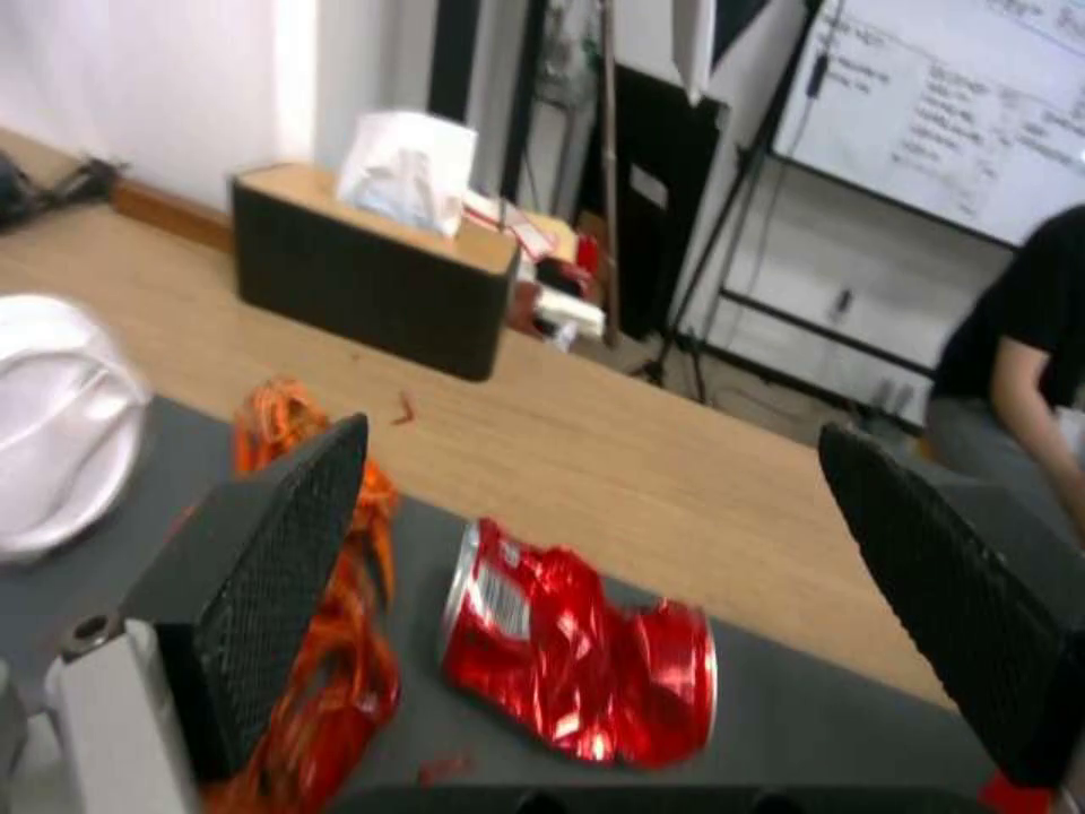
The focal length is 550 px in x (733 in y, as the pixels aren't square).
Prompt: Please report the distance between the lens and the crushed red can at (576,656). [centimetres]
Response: 24.8 cm

